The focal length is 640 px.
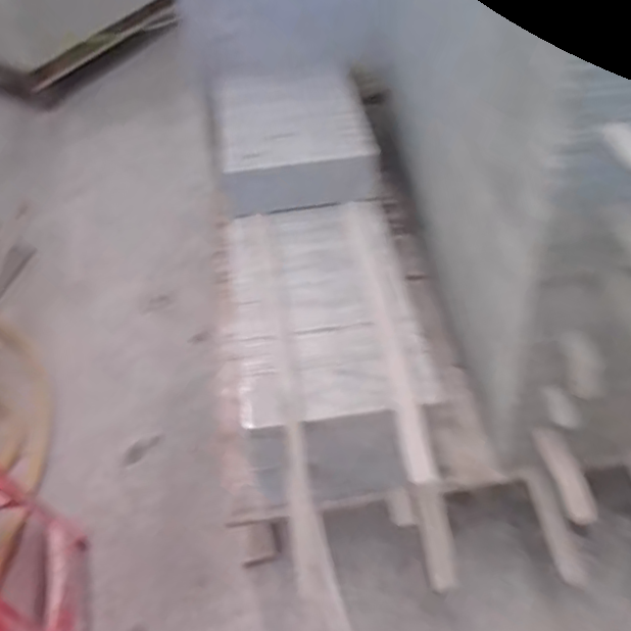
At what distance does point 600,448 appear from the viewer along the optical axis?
125.6cm

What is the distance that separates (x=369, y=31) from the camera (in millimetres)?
1490

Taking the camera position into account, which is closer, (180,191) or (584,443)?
(584,443)

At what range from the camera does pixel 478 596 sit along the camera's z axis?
4.207ft

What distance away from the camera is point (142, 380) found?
164.0cm

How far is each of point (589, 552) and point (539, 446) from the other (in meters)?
0.413

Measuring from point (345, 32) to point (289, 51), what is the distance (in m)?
0.148

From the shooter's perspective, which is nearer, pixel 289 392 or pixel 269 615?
pixel 289 392

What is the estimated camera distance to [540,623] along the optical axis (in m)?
1.200

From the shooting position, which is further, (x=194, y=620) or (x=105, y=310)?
(x=105, y=310)

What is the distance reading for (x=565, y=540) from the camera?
1.020 meters

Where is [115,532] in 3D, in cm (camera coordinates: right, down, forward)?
(-44.2, 48.1, 141.5)

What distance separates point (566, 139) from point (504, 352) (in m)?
0.383

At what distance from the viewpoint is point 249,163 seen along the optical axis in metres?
1.337

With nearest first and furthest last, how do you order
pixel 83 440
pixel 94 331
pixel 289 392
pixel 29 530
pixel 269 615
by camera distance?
pixel 289 392
pixel 269 615
pixel 29 530
pixel 83 440
pixel 94 331

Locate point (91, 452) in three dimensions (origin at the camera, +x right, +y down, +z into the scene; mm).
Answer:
(-541, 331, 1541)

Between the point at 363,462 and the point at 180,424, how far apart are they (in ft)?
1.917

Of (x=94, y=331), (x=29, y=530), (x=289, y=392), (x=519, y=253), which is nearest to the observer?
(x=519, y=253)

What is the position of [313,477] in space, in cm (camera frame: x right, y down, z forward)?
(-0.3, 26.5, 104.5)

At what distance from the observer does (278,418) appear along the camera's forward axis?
1.002 m

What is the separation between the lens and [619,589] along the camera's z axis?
123.1 centimetres

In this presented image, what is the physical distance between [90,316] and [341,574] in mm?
1040

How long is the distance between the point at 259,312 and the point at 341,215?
1.108 feet
